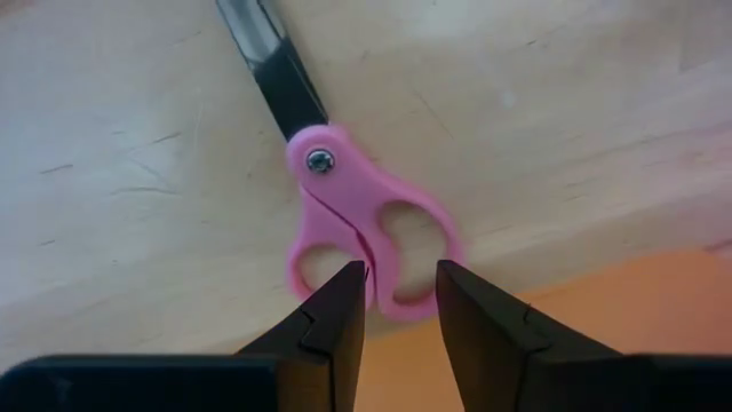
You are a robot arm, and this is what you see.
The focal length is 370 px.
the pink-handled scissors at column 348, row 212 side-to-side offset relative to the gripper	16mm left
Up/down (gripper camera) from the gripper's centerline to the pink-handled scissors at column 348, row 212	up
approach-axis distance from the fingertips to the pink-handled scissors at column 348, row 212	6mm
